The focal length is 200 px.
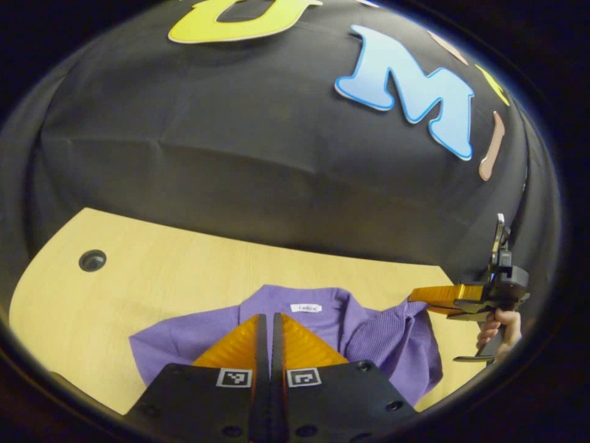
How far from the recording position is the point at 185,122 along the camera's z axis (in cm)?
27.6

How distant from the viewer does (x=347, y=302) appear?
317mm

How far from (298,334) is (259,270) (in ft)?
0.823

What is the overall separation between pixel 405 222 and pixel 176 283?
52.0 centimetres

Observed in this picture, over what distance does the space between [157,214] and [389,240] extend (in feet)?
1.880

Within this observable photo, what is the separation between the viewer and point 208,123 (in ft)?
0.937

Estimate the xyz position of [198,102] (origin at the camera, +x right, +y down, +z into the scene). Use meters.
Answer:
(-0.164, -0.249, 0.263)

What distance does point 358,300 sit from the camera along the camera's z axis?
0.351 meters

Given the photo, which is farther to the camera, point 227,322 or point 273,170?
point 273,170

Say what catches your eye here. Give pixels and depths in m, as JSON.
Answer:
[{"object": "wooden table", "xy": [171, 271], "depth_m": 0.262}]

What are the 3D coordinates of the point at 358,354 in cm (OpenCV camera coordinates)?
(9.9, 21.0, 20.7)

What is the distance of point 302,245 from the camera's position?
0.452 meters

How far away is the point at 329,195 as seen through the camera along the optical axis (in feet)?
1.264

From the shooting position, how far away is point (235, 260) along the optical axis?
1.127 ft

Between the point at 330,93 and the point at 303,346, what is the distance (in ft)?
1.305

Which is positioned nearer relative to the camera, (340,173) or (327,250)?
(340,173)

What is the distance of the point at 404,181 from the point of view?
386 millimetres
